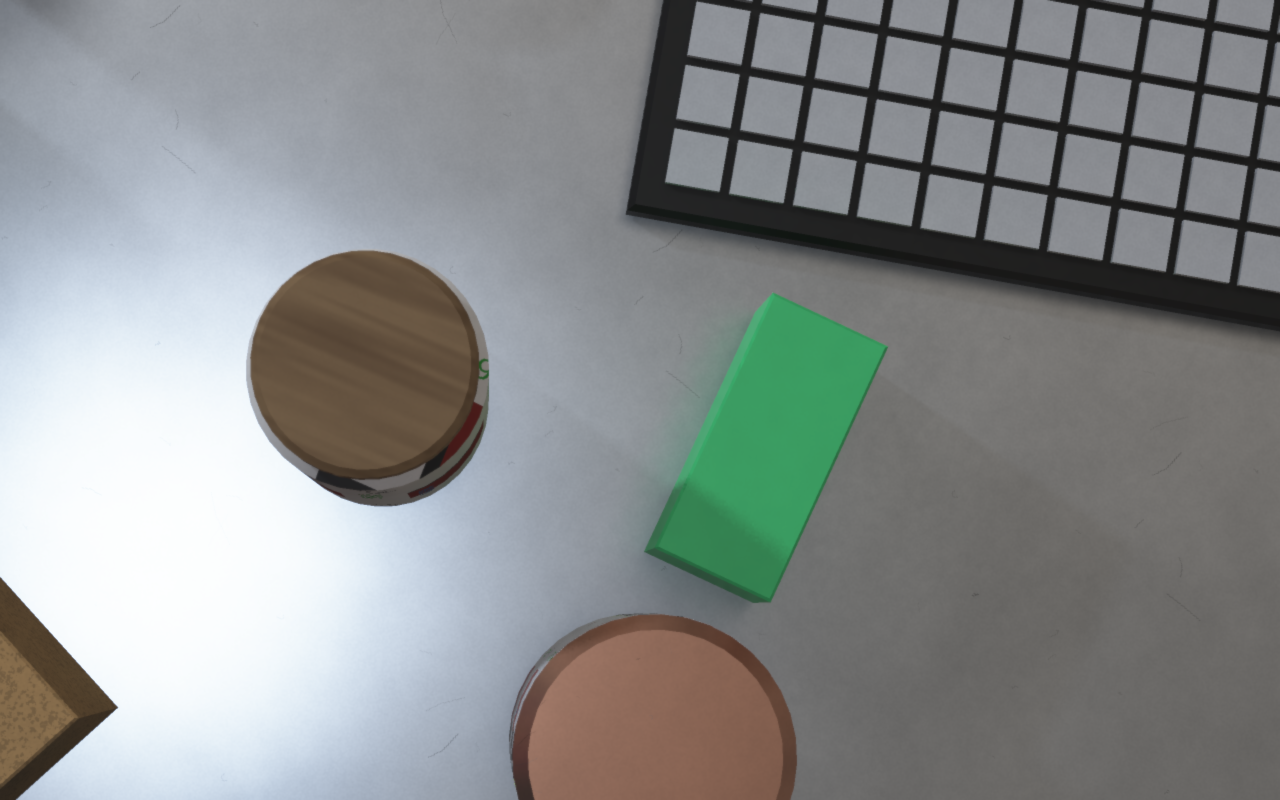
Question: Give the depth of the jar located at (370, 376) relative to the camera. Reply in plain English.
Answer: The jar located at (370, 376) lies at roughly 0.769 m from the camera.

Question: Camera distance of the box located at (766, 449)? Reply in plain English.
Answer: Seen from the camera, the box located at (766, 449) lies at a depth of 0.862 m.

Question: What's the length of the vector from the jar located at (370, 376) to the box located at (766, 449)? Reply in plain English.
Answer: The Euclidean distance from the jar located at (370, 376) to the box located at (766, 449) measures 0.139 m.

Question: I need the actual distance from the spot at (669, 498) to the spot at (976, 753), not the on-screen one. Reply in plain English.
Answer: The spot at (669, 498) and the spot at (976, 753) are 0.118 m apart.

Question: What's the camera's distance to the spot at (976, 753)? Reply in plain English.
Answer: The distance between the lens and the spot at (976, 753) is 0.919 m.

